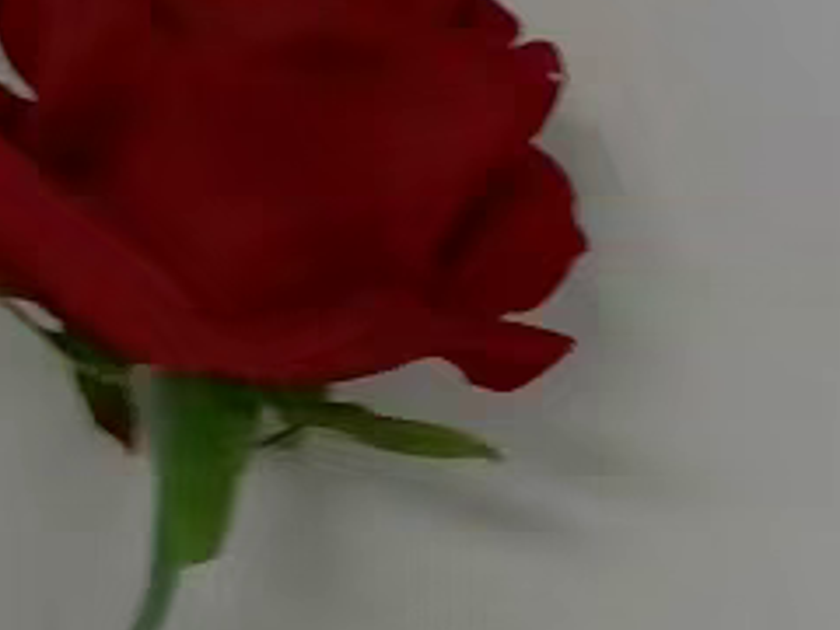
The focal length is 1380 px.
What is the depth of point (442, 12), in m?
0.165
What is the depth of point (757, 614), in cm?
23.1
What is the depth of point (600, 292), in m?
0.223
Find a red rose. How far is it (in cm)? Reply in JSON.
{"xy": [232, 127], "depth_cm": 15.9}
